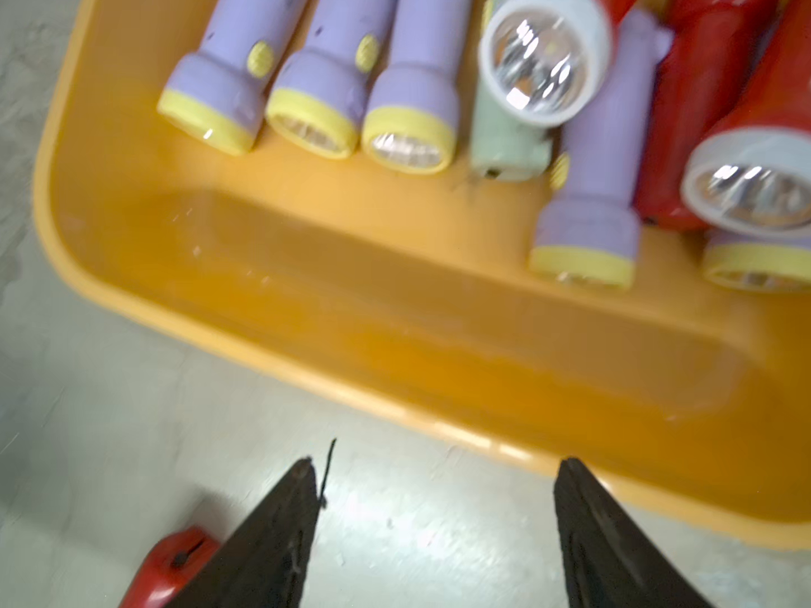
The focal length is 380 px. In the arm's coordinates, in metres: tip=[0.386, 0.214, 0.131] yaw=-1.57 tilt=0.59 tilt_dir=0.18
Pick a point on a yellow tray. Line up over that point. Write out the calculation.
Yellow tray: at (754, 416)
Going straight down, the gripper lands at: (453, 435)
Error right in the picture ≈ 0.136 m
Error up in the picture ≈ -0.002 m
Picture right, in the arm's axes = (cos(yaw), sin(yaw)) = (cos(-1.57), sin(-1.57)) = (0.001, -1.000)
Picture up, in the arm's axes = (-sin(yaw), cos(yaw)) = (1.000, 0.001)
Move = error right × picture right + error up × picture up = 0.136 × (0.001, -1.000) + (-0.002) × (1.000, 0.001) = (-0.002, -0.136) m
Target = tip + move = (0.386, 0.214) + (-0.002, -0.136) = (0.384, 0.078) m
Distance to move = √((-0.002)² + (-0.136)²) = 0.136 m
Lined up before moving (within 0.02 m)? 0.136 ≥ 0.02, so no
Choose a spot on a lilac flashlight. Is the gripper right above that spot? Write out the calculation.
Lilac flashlight: at (210, 99)
Going straight down, the gripper lands at: (453, 435)
Error right in the picture ≈ -0.124 m
Error up in the picture ≈ 0.141 m
Picture right, in the arm's axes = (cos(yaw), sin(yaw)) = (cos(-1.57), sin(-1.57)) = (0.001, -1.000)
Picture up, in the arm's axes = (-sin(yaw), cos(yaw)) = (1.000, 0.001)
Move = error right × picture right + error up × picture up = -0.124 × (0.001, -1.000) + 0.141 × (1.000, 0.001) = (0.141, 0.124) m
Target = tip + move = (0.386, 0.214) + (0.141, 0.124) = (0.527, 0.338) m
Distance to move = √(0.141² + 0.124²) = 0.188 m
Lined up (within 0.02 m)? 0.188 ≥ 0.02, so no
